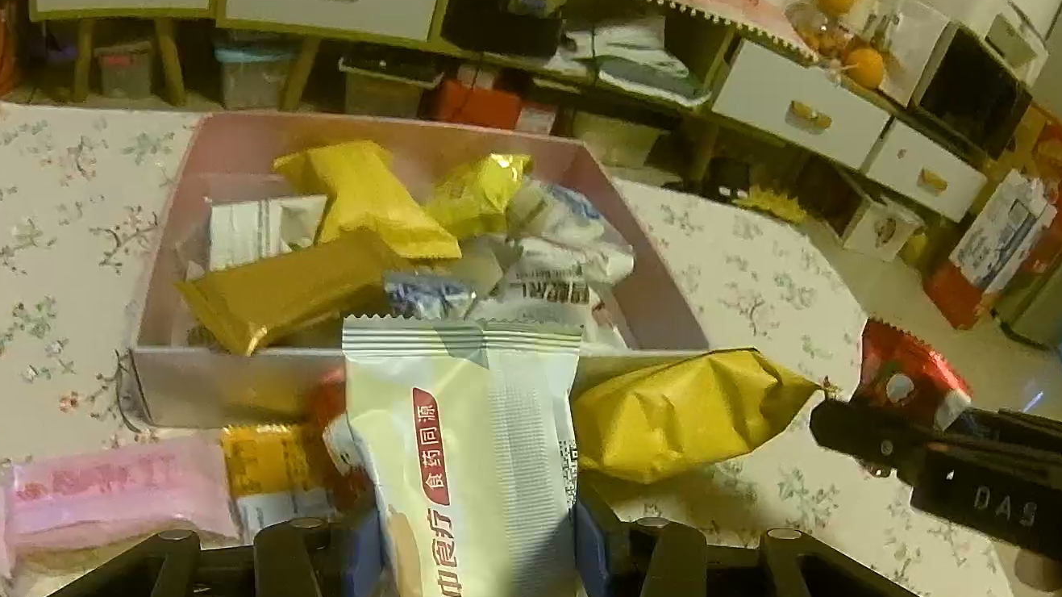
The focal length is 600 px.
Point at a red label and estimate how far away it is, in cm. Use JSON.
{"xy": [431, 448], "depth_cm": 13.8}
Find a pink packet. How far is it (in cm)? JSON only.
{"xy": [113, 497], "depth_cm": 17.2}
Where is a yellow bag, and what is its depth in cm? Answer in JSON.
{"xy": [677, 416], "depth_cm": 21.4}
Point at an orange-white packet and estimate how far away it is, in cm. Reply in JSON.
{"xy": [274, 465], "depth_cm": 21.4}
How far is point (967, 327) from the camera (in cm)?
130.5
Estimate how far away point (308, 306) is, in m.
0.224
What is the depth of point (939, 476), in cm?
12.8
